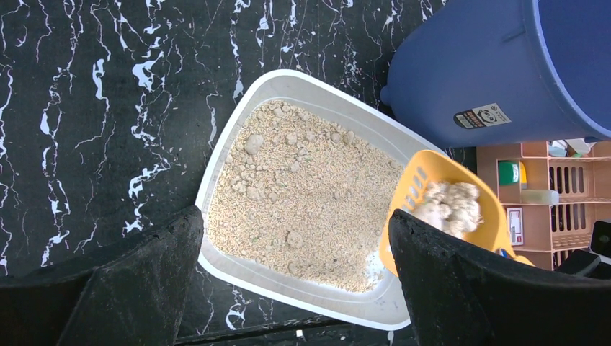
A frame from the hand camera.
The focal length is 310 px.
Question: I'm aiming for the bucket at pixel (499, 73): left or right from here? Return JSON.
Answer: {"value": "right"}

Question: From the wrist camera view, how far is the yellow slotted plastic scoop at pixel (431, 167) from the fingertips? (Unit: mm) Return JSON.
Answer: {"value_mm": 147}

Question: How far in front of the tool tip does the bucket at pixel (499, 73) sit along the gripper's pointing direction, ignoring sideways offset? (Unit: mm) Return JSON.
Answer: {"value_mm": 196}

